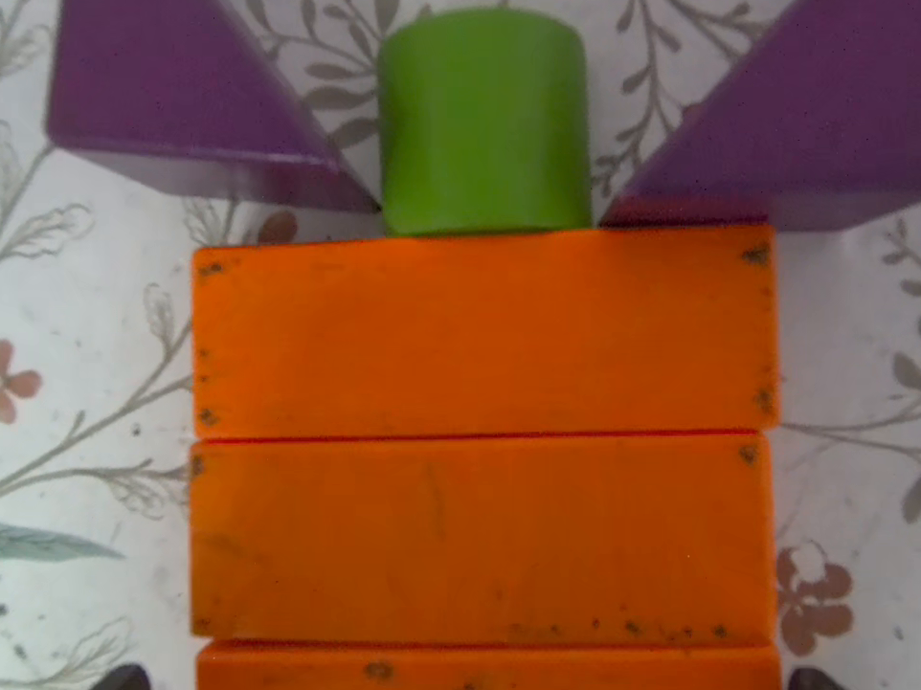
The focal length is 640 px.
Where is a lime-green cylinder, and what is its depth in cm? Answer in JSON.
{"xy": [483, 124], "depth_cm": 9.5}
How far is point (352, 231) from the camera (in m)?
0.113
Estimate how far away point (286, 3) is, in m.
0.115
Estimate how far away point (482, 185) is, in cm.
9.5
